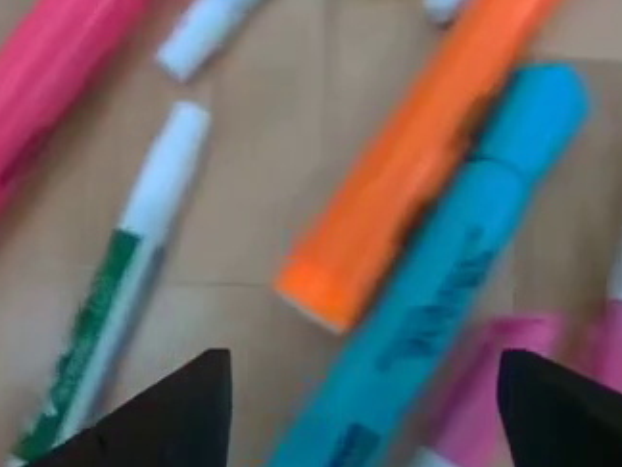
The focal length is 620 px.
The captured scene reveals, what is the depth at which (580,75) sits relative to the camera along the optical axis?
0.489 feet

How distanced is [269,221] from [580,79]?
8.1 centimetres

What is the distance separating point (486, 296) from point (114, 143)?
8.9 centimetres

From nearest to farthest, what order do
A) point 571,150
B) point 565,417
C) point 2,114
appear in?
point 565,417, point 2,114, point 571,150

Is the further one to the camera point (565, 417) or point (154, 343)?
point (154, 343)

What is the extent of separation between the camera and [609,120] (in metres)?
0.148

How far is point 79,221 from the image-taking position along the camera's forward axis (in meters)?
0.134

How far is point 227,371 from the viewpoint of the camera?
0.098 meters

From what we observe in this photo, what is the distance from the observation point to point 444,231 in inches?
4.97

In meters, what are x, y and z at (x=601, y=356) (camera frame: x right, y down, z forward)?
(0.064, 0.027, 0.134)

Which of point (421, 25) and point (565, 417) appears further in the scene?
point (421, 25)

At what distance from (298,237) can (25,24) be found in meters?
0.070

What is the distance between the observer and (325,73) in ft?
0.472

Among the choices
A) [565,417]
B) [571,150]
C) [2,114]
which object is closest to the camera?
[565,417]

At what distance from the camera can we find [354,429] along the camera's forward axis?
11.6 centimetres

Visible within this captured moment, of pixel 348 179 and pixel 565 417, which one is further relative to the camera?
pixel 348 179

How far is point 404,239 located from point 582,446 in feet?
0.193

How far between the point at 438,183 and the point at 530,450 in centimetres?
5.9

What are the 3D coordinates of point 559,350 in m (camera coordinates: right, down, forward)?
(0.056, 0.026, 0.138)

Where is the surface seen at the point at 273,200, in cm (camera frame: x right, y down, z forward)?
(-0.8, -0.7, 13.8)

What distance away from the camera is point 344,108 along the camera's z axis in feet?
0.469

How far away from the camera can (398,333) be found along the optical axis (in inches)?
4.75

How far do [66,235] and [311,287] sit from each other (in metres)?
0.055
